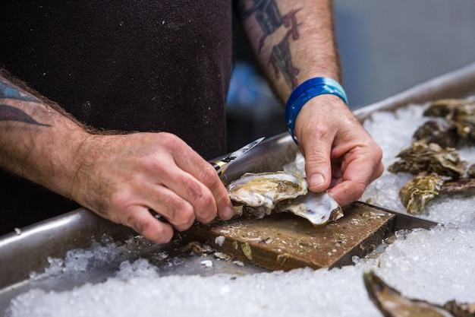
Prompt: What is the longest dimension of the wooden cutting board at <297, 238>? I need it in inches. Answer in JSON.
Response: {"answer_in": 7.0}

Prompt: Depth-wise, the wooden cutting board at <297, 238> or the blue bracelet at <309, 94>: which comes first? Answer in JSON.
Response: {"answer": "wooden cutting board"}

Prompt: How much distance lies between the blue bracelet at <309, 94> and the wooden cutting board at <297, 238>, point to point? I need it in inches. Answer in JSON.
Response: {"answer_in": 10.2}

